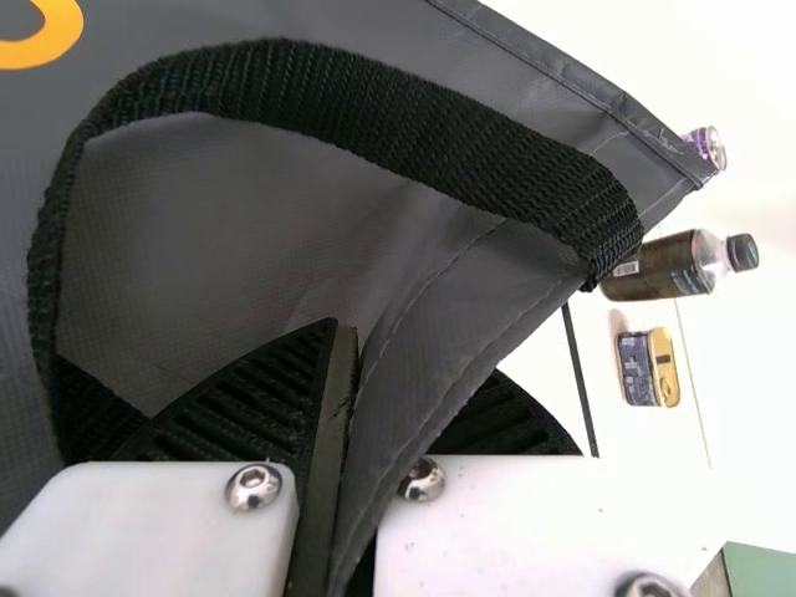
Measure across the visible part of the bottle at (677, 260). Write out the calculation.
True span ≈ 6.9 cm
Edges: (675, 236), (682, 295)
Span in the image = √((682 − 675)² + (295 − 236)²) = 59 px
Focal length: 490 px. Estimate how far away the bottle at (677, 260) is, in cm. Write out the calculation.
Distance from the camera = focal length × true span ÷ span in the image = 490 × 6.9 ÷ 59 = 57.3 cm
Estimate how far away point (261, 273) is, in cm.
18.5
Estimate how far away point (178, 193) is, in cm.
17.7
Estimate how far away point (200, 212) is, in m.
0.18
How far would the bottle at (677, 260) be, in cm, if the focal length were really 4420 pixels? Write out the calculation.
Distance from the camera = focal length × true span ÷ span in the image = 4420 × 6.9 ÷ 59 = 516.9 cm
